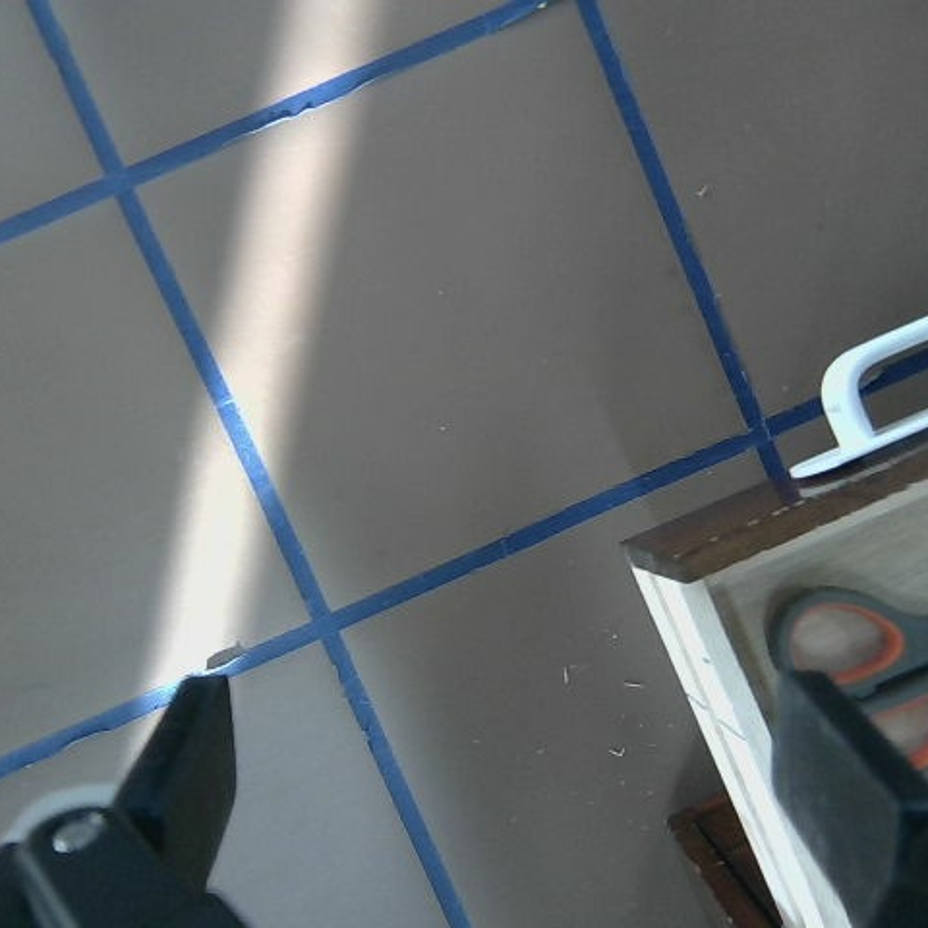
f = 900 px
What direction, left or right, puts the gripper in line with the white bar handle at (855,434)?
right
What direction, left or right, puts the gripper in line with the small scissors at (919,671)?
right
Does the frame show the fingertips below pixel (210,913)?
no
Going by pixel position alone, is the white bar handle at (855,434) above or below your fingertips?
above
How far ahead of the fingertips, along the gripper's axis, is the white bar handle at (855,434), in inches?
5.9
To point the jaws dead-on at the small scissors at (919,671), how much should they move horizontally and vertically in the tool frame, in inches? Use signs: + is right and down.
(6.4, 2.9)
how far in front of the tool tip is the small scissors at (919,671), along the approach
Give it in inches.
6.5
